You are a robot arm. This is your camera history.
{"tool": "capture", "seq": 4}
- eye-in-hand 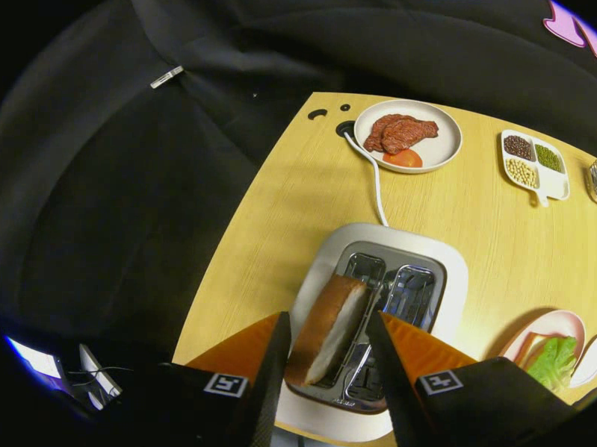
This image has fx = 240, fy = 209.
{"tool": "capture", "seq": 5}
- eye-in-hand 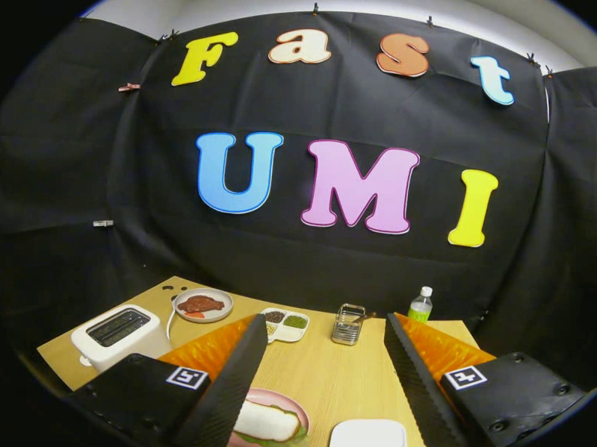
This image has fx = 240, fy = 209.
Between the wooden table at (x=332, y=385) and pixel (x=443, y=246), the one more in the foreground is the wooden table at (x=332, y=385).
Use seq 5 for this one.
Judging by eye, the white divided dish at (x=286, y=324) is 27 inches from the camera.
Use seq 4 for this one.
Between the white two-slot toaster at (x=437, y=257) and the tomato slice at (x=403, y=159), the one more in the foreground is the white two-slot toaster.
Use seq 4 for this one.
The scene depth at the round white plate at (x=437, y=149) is 15 inches.
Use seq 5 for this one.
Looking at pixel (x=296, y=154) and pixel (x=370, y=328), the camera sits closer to pixel (x=370, y=328).
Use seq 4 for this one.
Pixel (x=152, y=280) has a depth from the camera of 25 inches.
